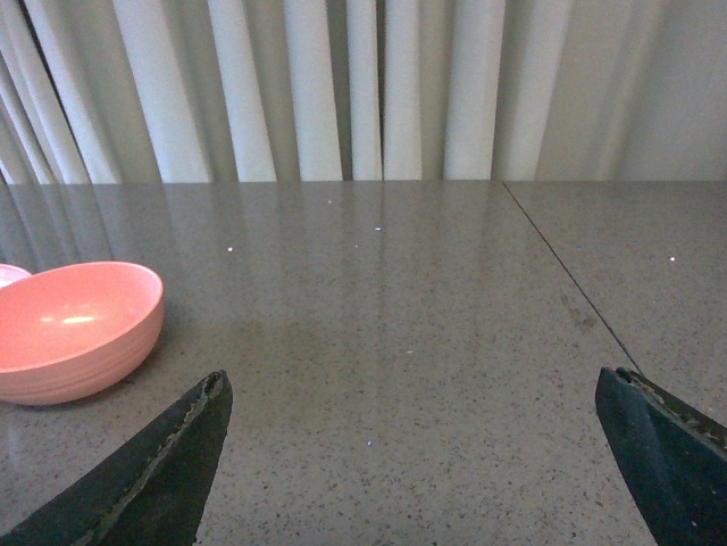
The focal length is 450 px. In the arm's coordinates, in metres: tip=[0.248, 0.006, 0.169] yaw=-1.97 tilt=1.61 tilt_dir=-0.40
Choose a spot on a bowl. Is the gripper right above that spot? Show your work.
Bowl: pixel (82, 323)
Going straight down, the gripper lands: below the image
Error right in the image ≈ -0.236 m
Error up in the image ≈ 0.219 m
Image right, in the arm's axes = (cos(yaw), sin(yaw)) = (cos(-1.97), sin(-1.97)) = (-0.389, -0.921)
Image up, in the arm's axes = (-sin(yaw), cos(yaw)) = (0.921, -0.389)
Move = error right × image right + error up × image up = -0.236 × (-0.389, -0.921) + 0.219 × (0.921, -0.389) = (0.294, 0.132) m
Target = tip + move = (0.248, 0.006) + (0.294, 0.132) = (0.542, 0.138) m
Length of the move = √(0.294² + 0.132²) = 0.322 m
Lined up (within 0.02 m)? 0.322 ≥ 0.02, so no
